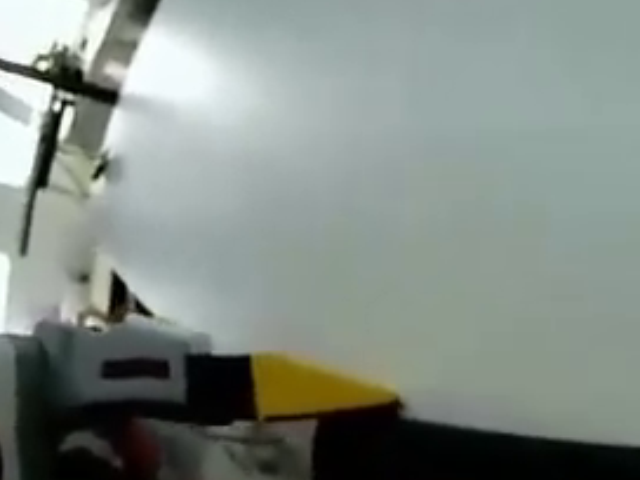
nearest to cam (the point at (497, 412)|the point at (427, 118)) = point at (497, 412)
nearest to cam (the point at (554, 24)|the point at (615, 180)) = point at (615, 180)
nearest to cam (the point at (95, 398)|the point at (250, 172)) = point at (95, 398)
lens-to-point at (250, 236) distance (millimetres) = 268
